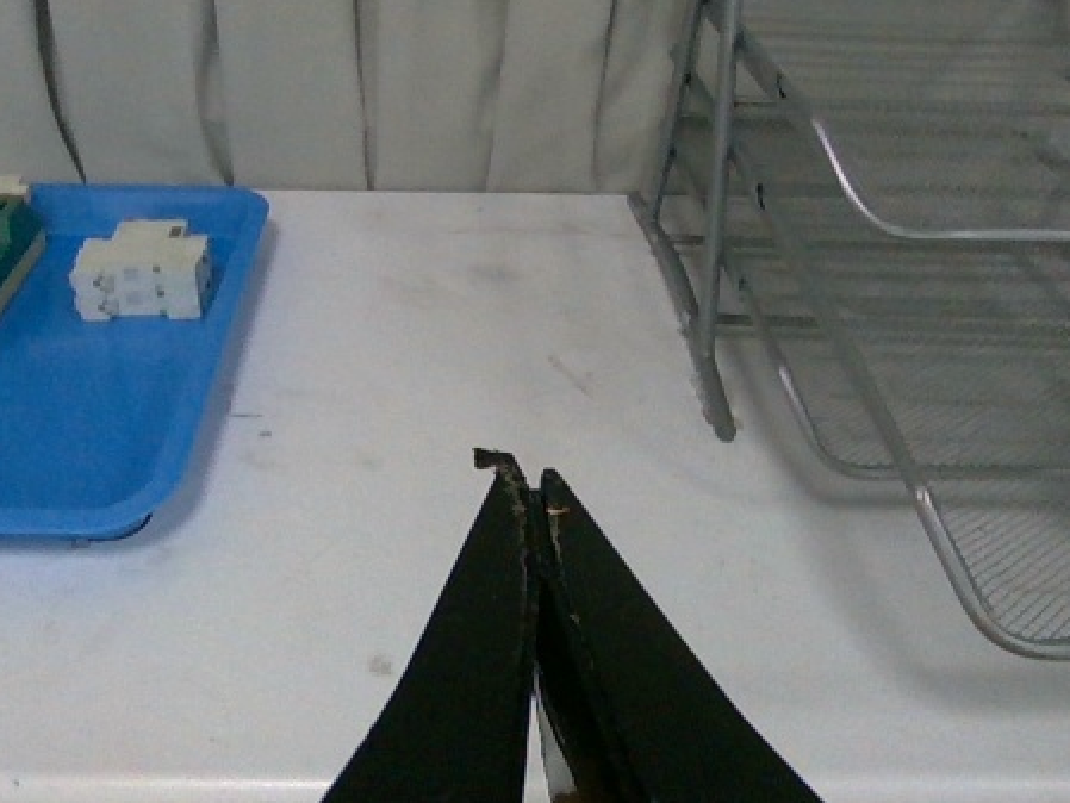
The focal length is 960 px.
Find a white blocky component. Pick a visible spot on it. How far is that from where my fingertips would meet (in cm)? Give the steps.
Where the fingertips would meet: pixel (511, 467), depth ≈ 10.2 cm
White blocky component: pixel (151, 270), depth ≈ 58.6 cm
Ahead = object depth − fingertip depth = 58.6 − 10.2 = 48.4 cm
Right of the fingertips ≈ -18.0 cm
Down from the fingertips ≈ -1.9 cm
Total distance = √(ahead² + right² + down²) = √(48.4² + (-18.0)² + (-1.9)²) = 51.7 cm
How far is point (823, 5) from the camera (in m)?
0.638
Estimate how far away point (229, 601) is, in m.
0.413
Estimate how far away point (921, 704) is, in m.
0.374
